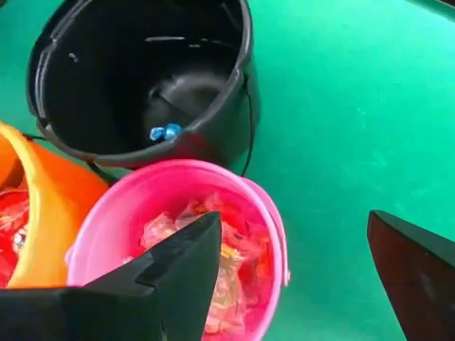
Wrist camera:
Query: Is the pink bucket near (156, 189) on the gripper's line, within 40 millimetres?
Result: no
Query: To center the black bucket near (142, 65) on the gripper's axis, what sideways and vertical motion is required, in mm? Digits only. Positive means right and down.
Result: [-148, -47]
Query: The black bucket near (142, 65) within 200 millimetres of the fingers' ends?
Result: no
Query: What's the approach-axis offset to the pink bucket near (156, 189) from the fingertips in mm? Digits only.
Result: 122
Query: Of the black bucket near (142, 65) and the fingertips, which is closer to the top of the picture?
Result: the black bucket near (142, 65)
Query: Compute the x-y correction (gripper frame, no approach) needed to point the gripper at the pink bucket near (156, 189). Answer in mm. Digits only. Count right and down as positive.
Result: [-99, 41]
